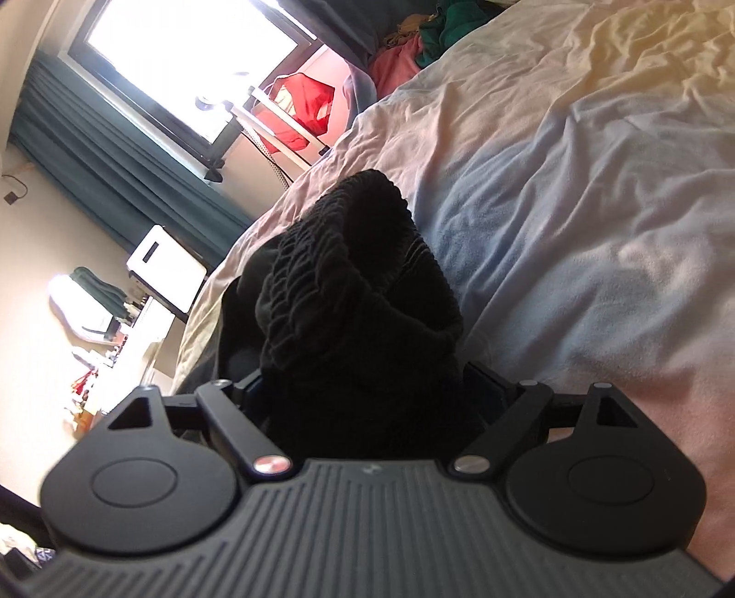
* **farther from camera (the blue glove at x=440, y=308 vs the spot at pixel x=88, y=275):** Not in this picture.
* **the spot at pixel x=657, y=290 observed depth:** 12 centimeters.
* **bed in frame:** Yes.
